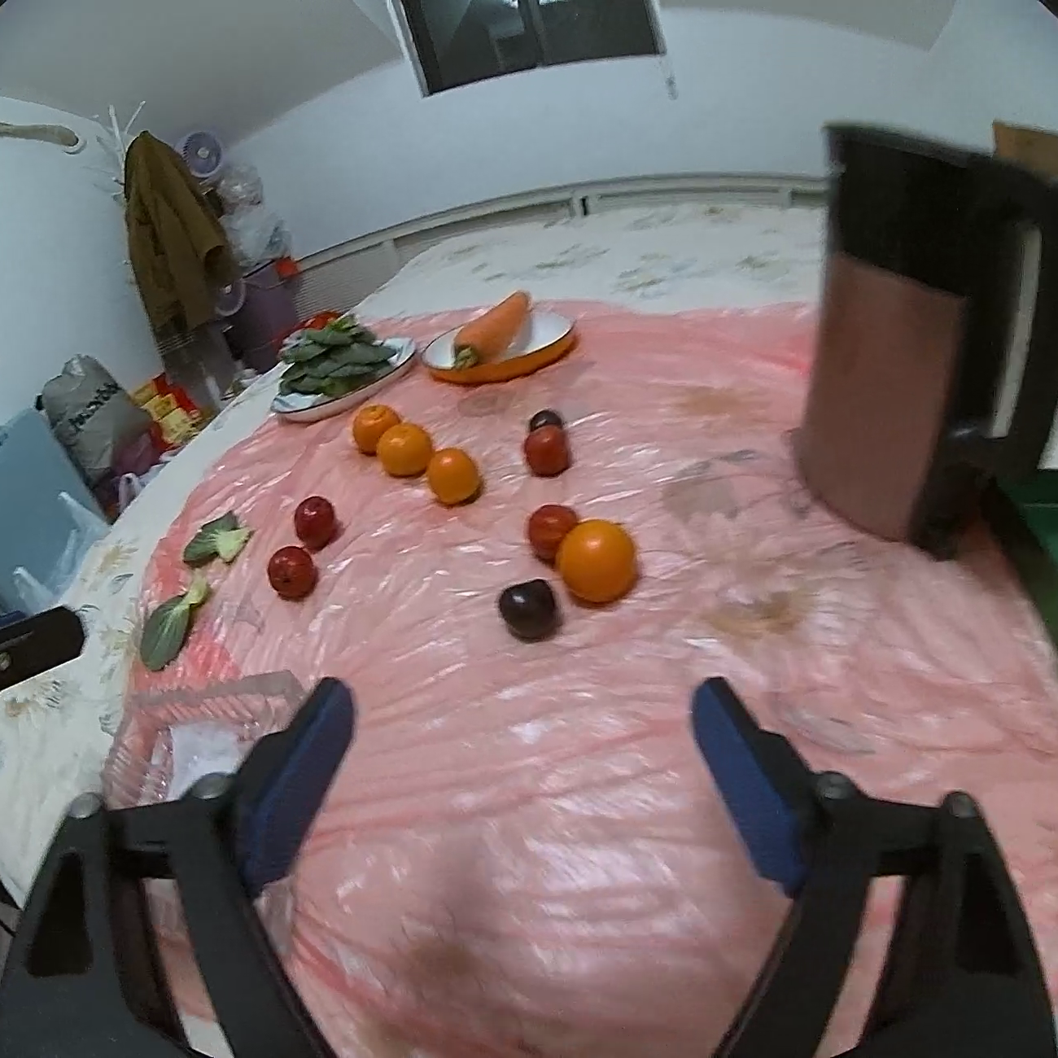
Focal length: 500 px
If you listed the objects in the order a Hebrew reader scans a line, which comes first, the red fruit near [313, 519] or the dark fruit near [530, 611]?
A: the dark fruit
B: the red fruit
A

Compared with the orange near [598, 553], which side edge of the frame is the red fruit near [313, 519] farther from, right or left?
A: left
B: right
B

